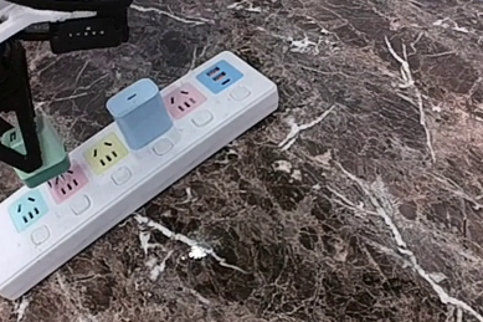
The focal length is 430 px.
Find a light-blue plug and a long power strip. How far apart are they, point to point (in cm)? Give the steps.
Light-blue plug: pixel (139, 112), depth ≈ 32.7 cm
Long power strip: pixel (46, 224), depth ≈ 32.0 cm
Offset in the image plane ≈ 11.9 cm
Depth offset = 32.7 - 32.0 = 0.7 cm
Straight-line distance = √(offset in the image plane² + depth offset²) = √(11.9² + 0.7²) = 11.9 cm
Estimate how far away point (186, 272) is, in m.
0.318
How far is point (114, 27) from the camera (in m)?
0.259
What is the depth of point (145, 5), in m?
0.534
